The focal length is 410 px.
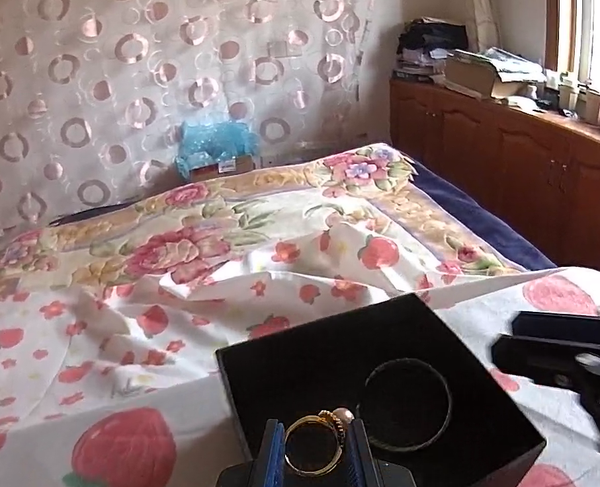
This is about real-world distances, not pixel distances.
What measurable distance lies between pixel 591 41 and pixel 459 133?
873 millimetres

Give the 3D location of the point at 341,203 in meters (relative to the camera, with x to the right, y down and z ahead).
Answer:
(0.117, -0.116, 1.171)

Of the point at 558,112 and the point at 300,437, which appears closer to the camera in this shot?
the point at 300,437

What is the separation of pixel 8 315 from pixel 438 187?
123.4 centimetres

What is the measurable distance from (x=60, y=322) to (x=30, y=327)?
74mm

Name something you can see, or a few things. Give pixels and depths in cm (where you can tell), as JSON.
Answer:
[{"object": "pearl", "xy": [314, 441], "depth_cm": 20.7}, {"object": "dark bangle", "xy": [405, 403]}, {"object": "black open box", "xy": [475, 444], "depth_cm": 18.3}, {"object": "wooden cabinet", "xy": [547, 160], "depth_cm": 129.7}]

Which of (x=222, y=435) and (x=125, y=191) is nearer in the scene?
(x=222, y=435)

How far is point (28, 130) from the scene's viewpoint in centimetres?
155.2

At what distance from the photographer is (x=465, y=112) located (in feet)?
5.45

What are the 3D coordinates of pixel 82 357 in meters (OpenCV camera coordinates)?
(-0.421, 0.198, 0.679)

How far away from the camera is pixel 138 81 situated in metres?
1.69

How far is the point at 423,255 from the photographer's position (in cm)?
91.0

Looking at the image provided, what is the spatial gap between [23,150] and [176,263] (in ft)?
4.28

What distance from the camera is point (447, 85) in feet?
5.80

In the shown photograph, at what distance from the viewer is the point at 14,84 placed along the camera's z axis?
1429 mm

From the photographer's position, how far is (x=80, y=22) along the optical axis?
56.87 inches

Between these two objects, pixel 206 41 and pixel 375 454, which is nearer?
pixel 375 454

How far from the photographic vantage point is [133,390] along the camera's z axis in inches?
19.67
